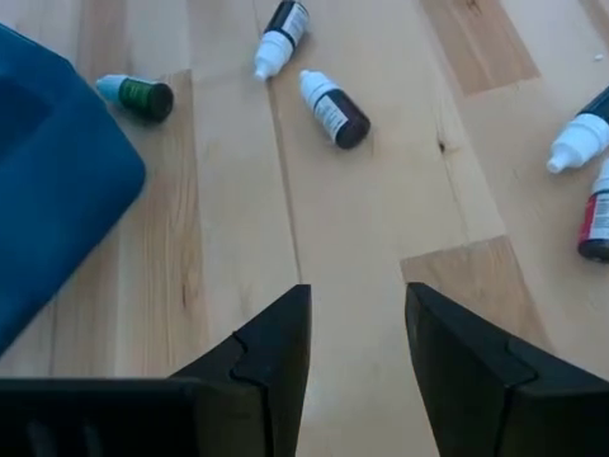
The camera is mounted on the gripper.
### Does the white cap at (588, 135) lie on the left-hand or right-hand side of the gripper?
right

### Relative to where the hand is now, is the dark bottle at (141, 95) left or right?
left

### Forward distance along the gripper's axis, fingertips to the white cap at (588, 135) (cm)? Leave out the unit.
7.1

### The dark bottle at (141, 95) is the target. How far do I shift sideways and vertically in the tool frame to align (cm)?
10.8 left, 4.9 up

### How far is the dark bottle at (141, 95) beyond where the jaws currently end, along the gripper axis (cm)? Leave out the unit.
13.3

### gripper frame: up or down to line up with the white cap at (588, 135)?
up

